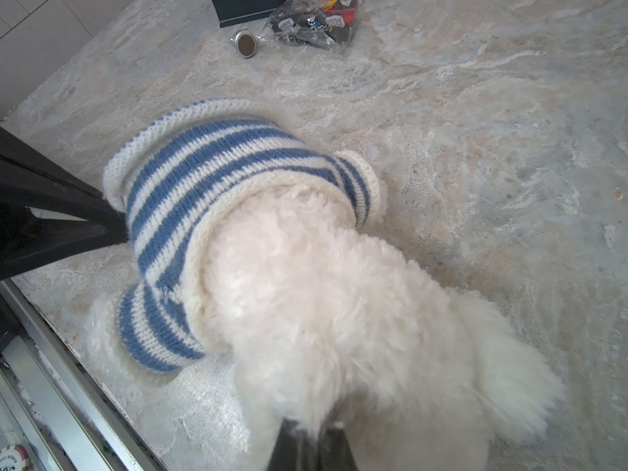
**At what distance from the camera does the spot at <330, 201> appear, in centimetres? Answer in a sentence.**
Along the camera's viewing axis, the spot at <330, 201> is 11.8 cm out.

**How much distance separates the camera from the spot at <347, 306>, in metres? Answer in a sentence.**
The distance from the camera to the spot at <347, 306> is 0.084 m.

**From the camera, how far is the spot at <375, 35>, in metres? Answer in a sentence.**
The spot at <375, 35> appears at a camera distance of 0.380 m.

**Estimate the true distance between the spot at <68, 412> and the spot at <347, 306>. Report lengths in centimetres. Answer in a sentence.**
The Euclidean distance from the spot at <68, 412> to the spot at <347, 306> measures 31.0 cm.

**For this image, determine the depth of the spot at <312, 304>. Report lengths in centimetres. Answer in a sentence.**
Looking through the camera, the spot at <312, 304> is about 8.5 cm away.

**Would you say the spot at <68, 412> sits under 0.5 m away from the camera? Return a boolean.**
True

